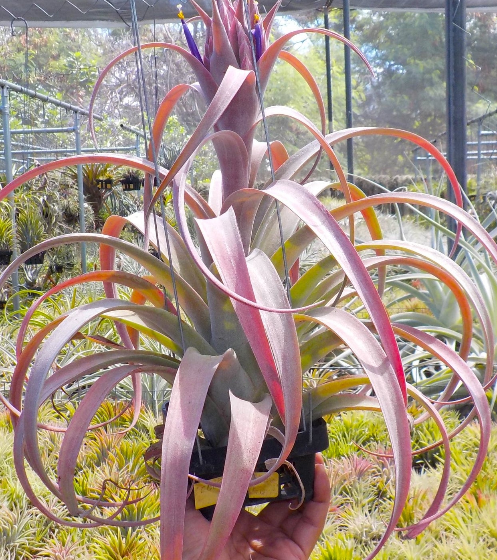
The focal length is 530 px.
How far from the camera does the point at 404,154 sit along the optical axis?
7.18 metres

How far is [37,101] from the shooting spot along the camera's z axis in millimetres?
5187

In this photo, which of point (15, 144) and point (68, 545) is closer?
point (68, 545)

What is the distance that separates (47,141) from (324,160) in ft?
11.6

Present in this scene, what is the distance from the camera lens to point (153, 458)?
0.63m

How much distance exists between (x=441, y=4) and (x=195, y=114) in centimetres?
788

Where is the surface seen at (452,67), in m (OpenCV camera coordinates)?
(0.82, -0.86, 2.17)

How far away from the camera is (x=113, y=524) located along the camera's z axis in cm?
51

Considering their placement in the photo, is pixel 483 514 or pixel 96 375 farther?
pixel 96 375

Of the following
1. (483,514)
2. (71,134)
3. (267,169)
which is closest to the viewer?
(483,514)

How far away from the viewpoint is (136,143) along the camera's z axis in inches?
220

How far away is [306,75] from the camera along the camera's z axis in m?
0.67

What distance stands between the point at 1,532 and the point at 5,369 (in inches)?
28.1

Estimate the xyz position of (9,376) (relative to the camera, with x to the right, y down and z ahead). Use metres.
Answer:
(-0.88, 0.36, 1.93)

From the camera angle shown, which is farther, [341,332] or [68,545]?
[68,545]

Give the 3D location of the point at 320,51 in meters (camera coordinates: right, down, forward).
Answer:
(1.51, -4.79, 11.25)

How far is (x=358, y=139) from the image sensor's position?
733cm

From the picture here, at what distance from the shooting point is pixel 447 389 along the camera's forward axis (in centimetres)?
68

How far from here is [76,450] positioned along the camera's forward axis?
499mm

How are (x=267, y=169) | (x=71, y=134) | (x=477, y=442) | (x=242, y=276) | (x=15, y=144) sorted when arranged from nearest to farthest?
(x=242, y=276), (x=477, y=442), (x=15, y=144), (x=267, y=169), (x=71, y=134)

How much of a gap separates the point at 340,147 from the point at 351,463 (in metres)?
5.91

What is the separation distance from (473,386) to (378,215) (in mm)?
4385

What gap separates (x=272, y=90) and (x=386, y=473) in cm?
1084
